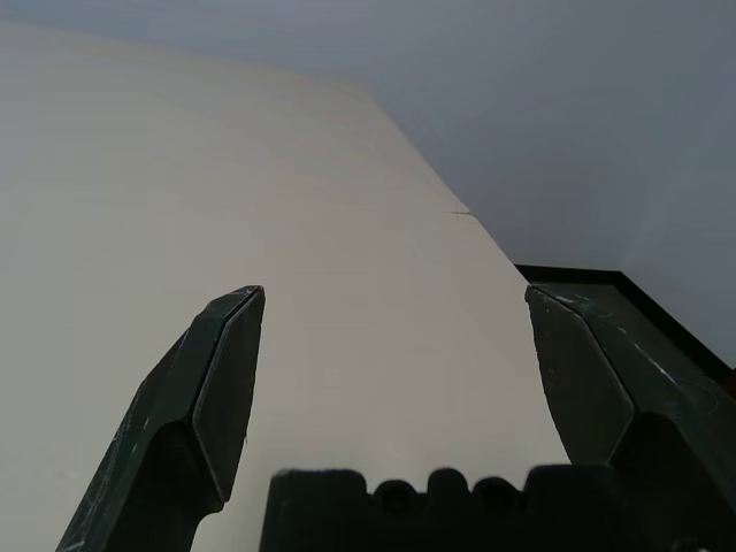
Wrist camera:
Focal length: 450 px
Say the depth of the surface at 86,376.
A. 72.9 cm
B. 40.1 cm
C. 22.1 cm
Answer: C
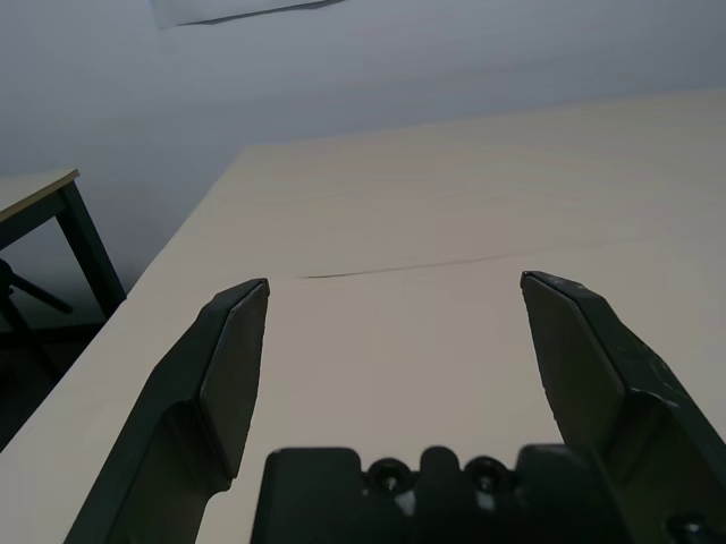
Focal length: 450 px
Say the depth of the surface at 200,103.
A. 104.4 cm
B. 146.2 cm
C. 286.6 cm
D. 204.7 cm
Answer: A
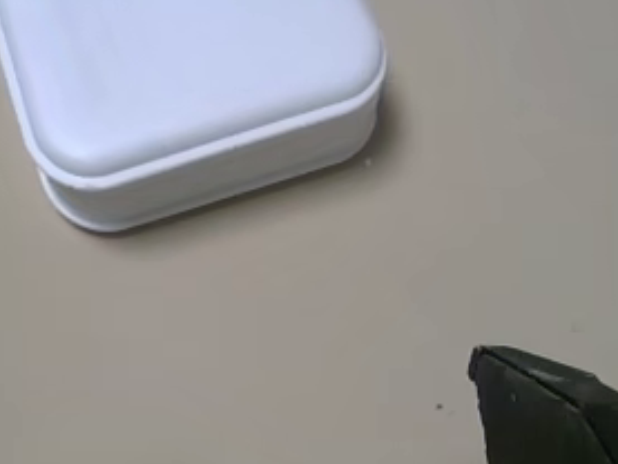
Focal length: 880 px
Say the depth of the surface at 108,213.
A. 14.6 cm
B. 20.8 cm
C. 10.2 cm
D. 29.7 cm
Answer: B
